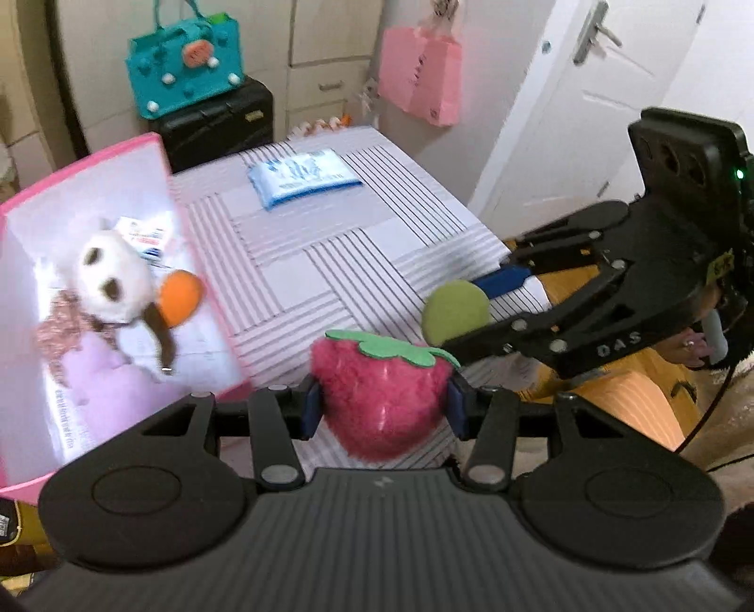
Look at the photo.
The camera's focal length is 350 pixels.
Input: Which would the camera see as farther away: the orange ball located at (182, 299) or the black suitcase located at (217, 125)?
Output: the black suitcase
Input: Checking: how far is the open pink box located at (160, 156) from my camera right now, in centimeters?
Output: 29.4 centimeters
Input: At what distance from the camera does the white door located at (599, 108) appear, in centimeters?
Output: 92.0 centimeters
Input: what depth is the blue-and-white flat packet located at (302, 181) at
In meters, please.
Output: 0.406 meters
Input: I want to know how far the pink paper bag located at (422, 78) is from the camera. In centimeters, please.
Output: 91.1 centimeters
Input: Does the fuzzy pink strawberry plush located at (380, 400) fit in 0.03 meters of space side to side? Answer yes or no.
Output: no
